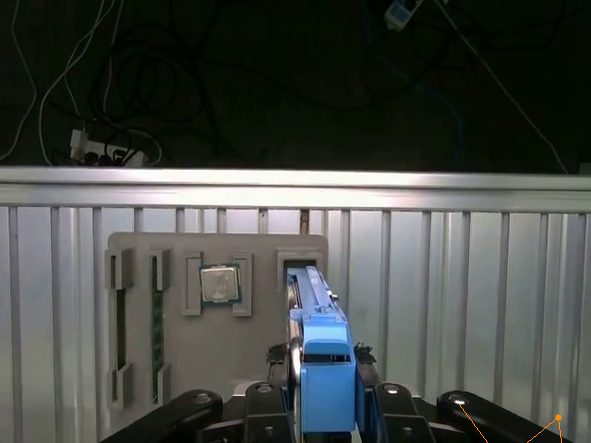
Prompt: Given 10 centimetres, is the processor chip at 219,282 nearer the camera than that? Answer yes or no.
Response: No

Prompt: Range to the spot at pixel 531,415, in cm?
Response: Approximately 36.8 centimetres

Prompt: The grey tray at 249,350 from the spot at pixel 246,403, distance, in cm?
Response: Approximately 25.8 centimetres

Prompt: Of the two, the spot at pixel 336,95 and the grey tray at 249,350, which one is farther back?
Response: The spot at pixel 336,95

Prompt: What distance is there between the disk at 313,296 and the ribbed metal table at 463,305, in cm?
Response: Approximately 24.0 centimetres

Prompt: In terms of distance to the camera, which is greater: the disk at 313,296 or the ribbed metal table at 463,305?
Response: The ribbed metal table

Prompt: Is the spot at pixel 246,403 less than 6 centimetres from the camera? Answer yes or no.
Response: No

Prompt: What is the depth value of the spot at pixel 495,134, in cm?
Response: Approximately 118.3 centimetres

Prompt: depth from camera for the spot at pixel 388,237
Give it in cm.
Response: Approximately 35.7 centimetres

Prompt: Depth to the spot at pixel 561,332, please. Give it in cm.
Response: Approximately 36.4 centimetres

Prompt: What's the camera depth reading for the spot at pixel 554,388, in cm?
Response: Approximately 36.7 centimetres

